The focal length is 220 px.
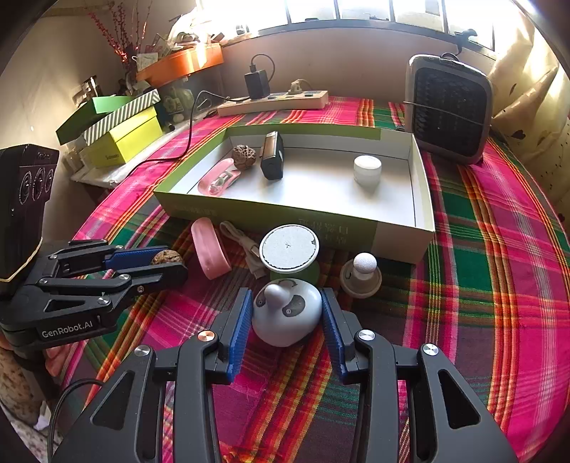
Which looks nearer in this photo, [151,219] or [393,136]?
[393,136]

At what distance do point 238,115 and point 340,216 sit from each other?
0.428 metres

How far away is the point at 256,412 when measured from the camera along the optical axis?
3.59 inches

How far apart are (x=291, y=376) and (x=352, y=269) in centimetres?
7.1

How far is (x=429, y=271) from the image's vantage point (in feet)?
0.419

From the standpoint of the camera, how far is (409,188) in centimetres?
18.0

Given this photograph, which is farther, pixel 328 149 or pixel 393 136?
pixel 328 149

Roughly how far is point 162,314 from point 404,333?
164 mm

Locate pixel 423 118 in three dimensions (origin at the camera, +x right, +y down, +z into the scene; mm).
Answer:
(169, -145, 194)

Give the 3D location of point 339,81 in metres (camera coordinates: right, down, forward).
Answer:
(0.146, -0.413, 0.452)

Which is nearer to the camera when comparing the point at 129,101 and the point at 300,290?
the point at 300,290

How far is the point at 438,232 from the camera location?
0.146m

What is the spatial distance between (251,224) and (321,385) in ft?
0.394

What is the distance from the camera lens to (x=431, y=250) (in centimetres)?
13.8

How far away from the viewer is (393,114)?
0.334m

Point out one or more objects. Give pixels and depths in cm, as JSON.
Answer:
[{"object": "box", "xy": [271, 214], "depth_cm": 14.7}, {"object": "white domed plastic gadget", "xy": [288, 313], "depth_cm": 10.5}]

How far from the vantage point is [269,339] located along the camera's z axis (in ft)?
0.363

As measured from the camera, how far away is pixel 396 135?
7.65 inches
